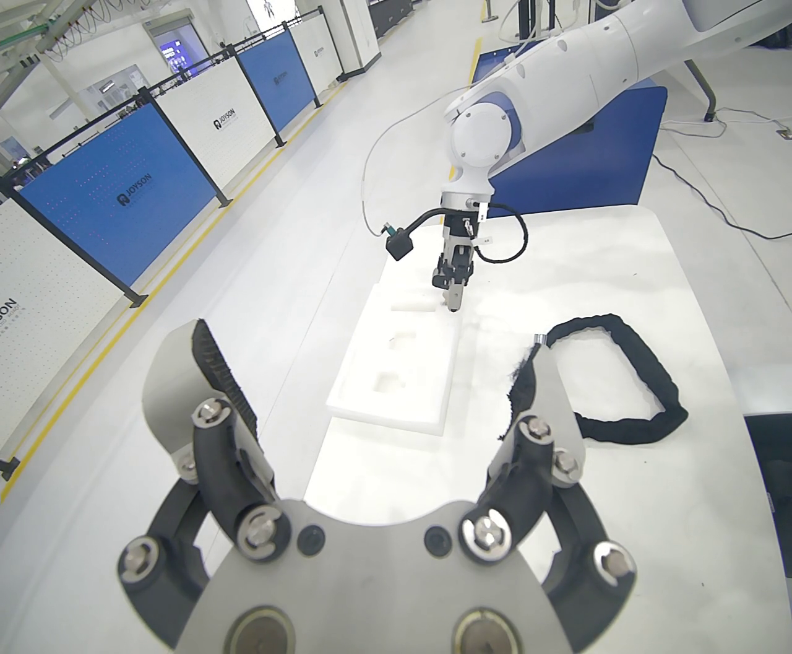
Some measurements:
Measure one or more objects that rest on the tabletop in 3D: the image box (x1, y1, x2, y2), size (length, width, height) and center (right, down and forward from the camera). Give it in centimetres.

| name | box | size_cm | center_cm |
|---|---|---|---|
| black fabric loop | [546, 314, 689, 445] | [19.7, 13.8, 2.3] | [31.7, 7.4, 44.5] |

